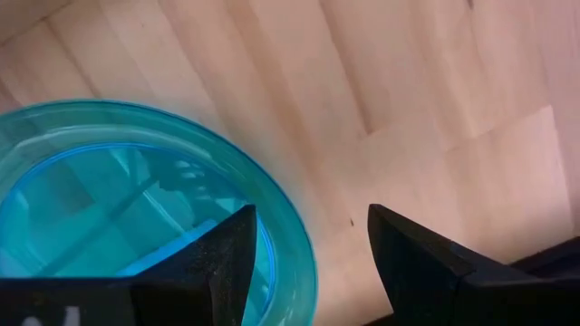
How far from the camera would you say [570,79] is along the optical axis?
12.2 cm

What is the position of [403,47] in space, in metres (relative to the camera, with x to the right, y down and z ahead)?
(0.045, -0.045, 0.114)

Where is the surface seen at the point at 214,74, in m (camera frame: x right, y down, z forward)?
(-0.028, -0.034, 0.111)

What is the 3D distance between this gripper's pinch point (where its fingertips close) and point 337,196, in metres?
0.027

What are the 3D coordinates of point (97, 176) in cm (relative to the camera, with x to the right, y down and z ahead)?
(-8.1, 0.5, 12.4)

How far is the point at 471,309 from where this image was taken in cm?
5.6

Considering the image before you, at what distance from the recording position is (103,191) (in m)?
0.126

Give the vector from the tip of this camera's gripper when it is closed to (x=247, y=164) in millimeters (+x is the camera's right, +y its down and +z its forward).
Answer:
(-27, -18, 13)

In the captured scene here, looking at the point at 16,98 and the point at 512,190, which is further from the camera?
the point at 512,190

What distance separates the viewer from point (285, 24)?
108 millimetres

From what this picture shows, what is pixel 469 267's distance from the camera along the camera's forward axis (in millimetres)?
62

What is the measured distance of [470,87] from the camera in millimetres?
120

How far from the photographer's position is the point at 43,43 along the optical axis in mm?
99

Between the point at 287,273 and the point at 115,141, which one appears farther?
the point at 287,273

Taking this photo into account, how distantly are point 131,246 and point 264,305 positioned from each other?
70 millimetres

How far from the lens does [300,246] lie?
0.139 m

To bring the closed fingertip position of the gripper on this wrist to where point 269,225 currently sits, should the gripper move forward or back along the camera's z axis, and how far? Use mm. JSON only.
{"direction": "forward", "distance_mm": 24}

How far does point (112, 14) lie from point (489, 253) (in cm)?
19.5

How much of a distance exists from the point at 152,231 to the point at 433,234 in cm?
11.3

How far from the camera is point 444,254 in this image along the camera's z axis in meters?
0.067

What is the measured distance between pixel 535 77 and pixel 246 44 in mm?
118

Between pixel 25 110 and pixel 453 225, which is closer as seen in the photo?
pixel 25 110

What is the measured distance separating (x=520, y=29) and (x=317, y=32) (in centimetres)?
8.0

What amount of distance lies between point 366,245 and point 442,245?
72 millimetres

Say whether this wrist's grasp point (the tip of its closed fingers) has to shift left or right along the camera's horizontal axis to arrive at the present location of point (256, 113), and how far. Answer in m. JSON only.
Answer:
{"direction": "left", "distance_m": 0.023}
